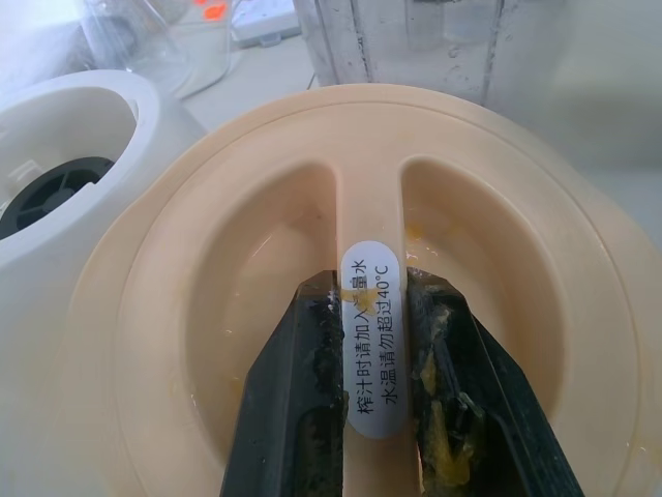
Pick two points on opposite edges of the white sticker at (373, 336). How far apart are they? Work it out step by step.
Real size ≈ 4.1 cm
Edge pixels: (370, 241), (377, 438)
Size in the image = sqrt((377 - 370)^2 + (438 - 241)^2) = 197 px
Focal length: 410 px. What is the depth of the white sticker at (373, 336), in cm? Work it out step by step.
Depth = focal length * real size / size in the image = 410 * 4.1 / 197 = 8.5 cm
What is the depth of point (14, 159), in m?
0.153
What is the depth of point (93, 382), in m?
0.093
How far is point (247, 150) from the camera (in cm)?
11.6
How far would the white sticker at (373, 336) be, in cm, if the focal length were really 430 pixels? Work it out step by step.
Depth = focal length * real size / size in the image = 430 * 4.1 / 197 = 8.9 cm
